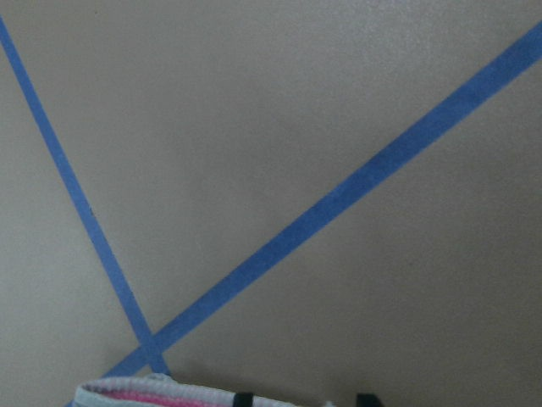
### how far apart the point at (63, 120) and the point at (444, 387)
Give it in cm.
25.1 centimeters

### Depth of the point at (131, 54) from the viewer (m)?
0.223 meters

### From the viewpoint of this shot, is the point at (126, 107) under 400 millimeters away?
Yes

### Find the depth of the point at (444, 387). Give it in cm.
14.0 centimeters

